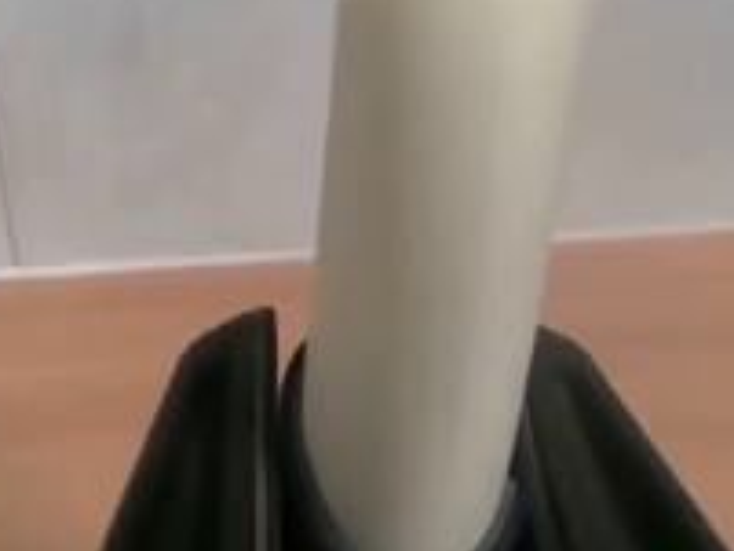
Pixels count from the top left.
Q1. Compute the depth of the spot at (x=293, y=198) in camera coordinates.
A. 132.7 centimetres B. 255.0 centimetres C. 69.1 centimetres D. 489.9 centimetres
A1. C

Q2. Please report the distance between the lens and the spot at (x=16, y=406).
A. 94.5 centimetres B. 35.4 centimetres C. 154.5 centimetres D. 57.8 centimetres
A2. D

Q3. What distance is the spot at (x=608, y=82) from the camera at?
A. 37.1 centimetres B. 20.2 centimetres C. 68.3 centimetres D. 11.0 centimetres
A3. C

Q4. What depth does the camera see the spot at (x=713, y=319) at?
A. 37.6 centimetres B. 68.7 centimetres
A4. B

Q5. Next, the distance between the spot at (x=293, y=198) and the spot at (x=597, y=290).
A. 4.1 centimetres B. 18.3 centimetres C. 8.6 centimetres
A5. B

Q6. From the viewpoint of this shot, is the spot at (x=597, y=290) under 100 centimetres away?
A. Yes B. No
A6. A

